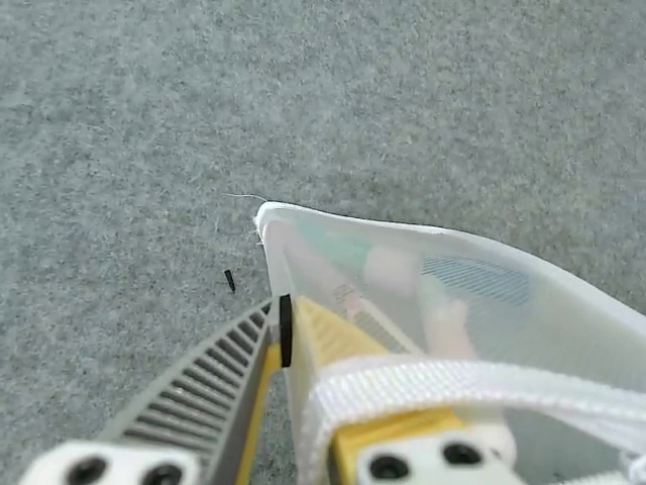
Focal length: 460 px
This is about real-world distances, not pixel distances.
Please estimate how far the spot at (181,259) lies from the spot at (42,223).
approx. 6.8 cm
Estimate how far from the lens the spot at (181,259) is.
approx. 24.8 cm
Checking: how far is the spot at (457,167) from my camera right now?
approx. 33.2 cm
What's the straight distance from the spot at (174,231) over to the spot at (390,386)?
approx. 18.6 cm
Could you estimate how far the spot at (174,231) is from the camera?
approx. 24.9 cm
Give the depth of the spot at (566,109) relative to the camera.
approx. 39.0 cm
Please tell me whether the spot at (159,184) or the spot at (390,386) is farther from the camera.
the spot at (159,184)
